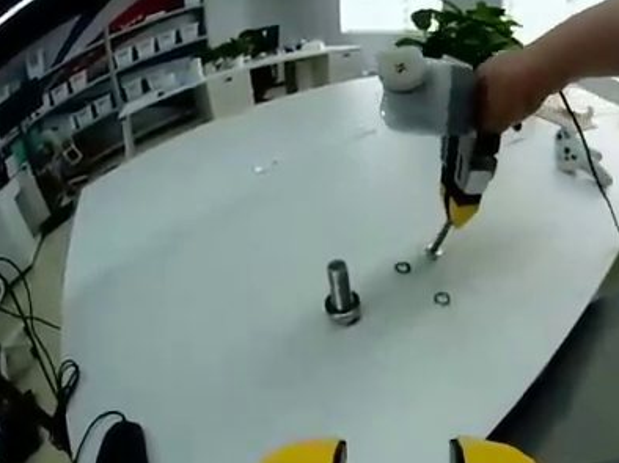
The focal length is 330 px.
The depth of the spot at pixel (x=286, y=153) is 72.1 cm.
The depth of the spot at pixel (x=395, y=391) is 25.4 cm.
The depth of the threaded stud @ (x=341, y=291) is 30.4 cm.
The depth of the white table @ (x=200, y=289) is 41.0 cm.
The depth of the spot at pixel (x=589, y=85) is 175.0 cm.
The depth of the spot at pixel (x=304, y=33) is 458.6 cm.
